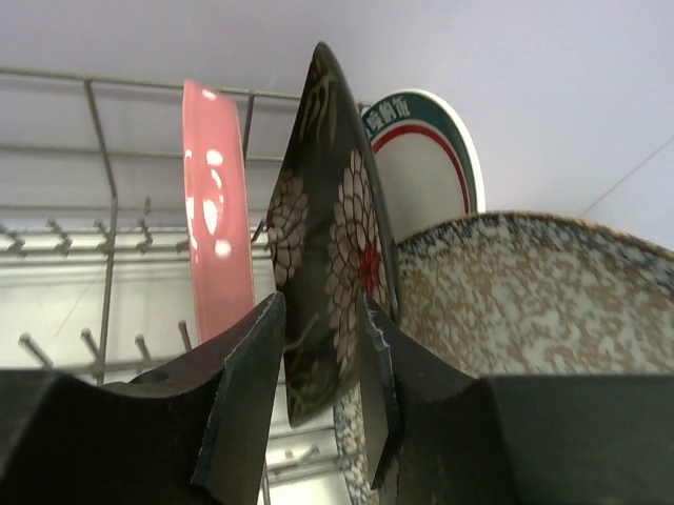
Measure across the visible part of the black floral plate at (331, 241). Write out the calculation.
True span: about 20.1 cm
Edges: (311, 62), (348, 389)
Span in pixels = sqrt((348 - 311)^2 + (389 - 62)^2) = 329 px
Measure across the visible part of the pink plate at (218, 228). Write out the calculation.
True span: about 2.6 cm
Edges: (186, 212), (247, 206)
Span in pixels = sqrt((247 - 186)^2 + (212 - 206)^2) = 61 px
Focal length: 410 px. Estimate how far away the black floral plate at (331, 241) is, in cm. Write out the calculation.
Distance from the camera = focal length * true span / span in pixels = 410 * 20.1 / 329 = 25.0 cm
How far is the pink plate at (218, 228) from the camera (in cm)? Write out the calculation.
Distance from the camera = focal length * true span / span in pixels = 410 * 2.6 / 61 = 17.5 cm
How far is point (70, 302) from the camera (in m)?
0.331
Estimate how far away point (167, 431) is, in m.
0.051
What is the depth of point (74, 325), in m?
0.323
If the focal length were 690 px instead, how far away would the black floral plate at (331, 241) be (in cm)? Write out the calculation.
Distance from the camera = focal length * true span / span in pixels = 690 * 20.1 / 329 = 42.2 cm
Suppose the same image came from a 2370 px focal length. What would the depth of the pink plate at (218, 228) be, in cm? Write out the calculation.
Distance from the camera = focal length * true span / span in pixels = 2370 * 2.6 / 61 = 101.0 cm
